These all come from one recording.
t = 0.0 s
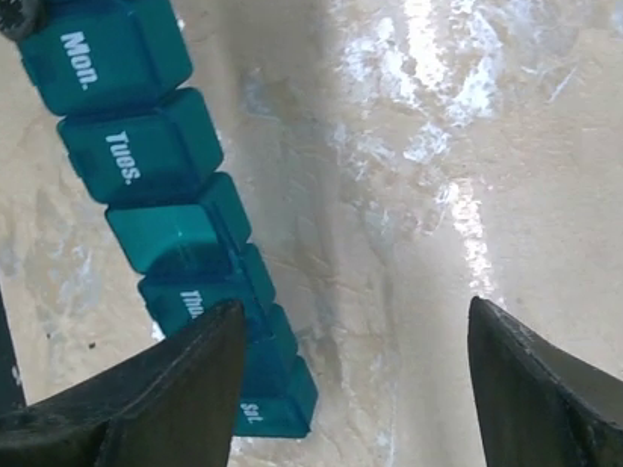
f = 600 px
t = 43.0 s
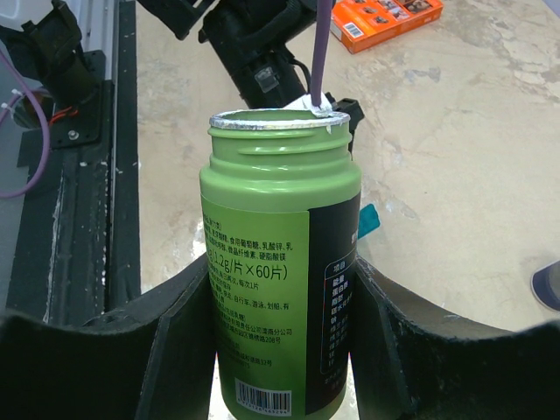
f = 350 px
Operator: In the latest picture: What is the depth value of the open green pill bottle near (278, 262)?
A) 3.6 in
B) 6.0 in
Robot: A) 3.6 in
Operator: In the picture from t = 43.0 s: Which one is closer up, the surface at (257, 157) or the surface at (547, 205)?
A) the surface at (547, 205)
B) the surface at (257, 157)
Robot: B) the surface at (257, 157)
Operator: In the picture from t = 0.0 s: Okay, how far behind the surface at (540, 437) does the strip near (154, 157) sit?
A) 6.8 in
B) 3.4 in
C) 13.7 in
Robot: B) 3.4 in
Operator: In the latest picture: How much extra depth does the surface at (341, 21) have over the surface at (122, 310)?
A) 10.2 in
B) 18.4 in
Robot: B) 18.4 in
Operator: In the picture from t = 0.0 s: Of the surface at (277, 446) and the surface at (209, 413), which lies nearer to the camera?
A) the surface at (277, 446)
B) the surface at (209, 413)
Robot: B) the surface at (209, 413)
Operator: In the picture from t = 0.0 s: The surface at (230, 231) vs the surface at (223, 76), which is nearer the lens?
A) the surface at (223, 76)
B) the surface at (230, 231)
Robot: B) the surface at (230, 231)
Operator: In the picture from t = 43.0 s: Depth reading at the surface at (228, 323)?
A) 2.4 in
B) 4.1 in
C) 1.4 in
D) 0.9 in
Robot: B) 4.1 in
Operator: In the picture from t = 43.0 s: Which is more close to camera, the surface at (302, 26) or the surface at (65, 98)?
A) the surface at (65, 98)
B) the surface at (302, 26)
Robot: B) the surface at (302, 26)
